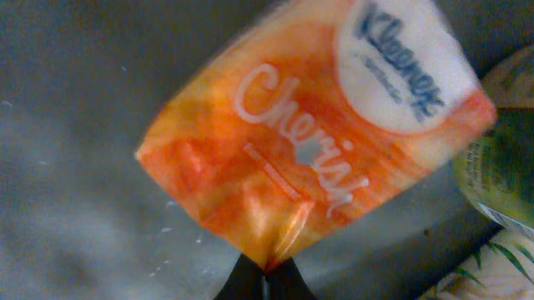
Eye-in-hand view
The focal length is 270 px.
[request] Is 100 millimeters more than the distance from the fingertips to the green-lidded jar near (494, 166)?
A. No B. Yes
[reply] B
